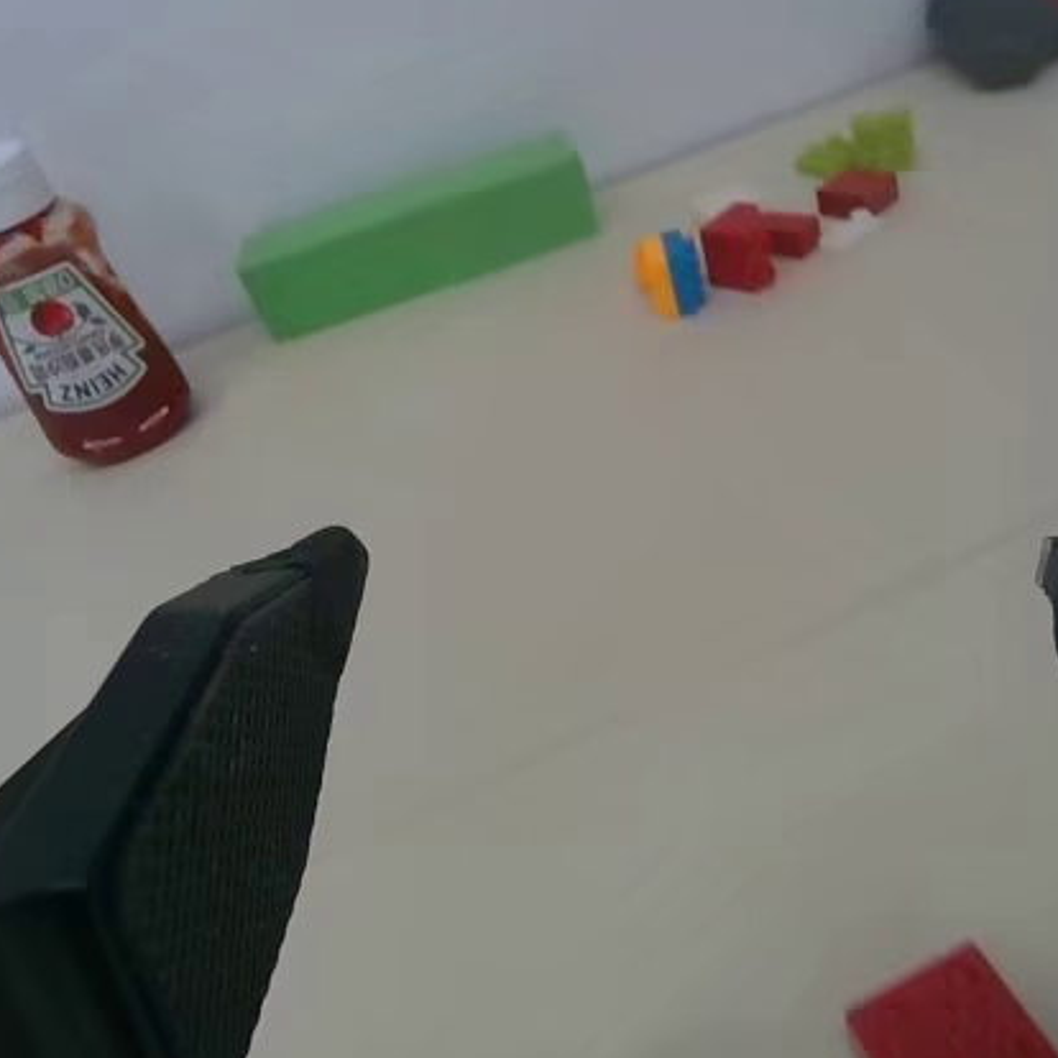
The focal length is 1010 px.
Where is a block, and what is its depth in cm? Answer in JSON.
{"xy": [428, 233], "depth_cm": 57.2}
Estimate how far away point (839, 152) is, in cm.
56.2
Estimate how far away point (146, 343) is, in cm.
52.4
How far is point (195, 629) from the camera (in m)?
0.074
